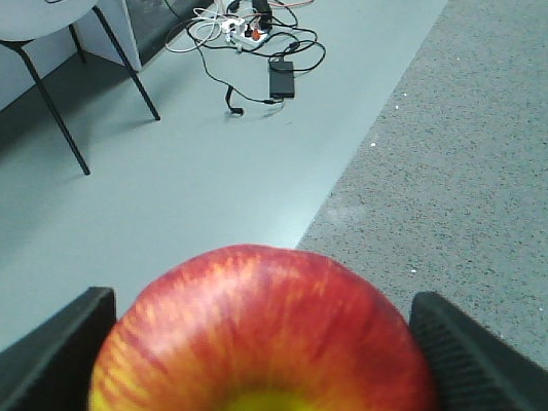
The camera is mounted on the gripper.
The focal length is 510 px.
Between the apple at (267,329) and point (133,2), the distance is 2.13m.
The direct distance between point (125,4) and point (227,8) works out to 0.64m.
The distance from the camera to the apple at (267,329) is 0.09m.
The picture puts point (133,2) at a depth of 1.98m.
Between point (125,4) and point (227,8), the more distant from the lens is point (227,8).
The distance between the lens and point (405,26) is 2.36m.
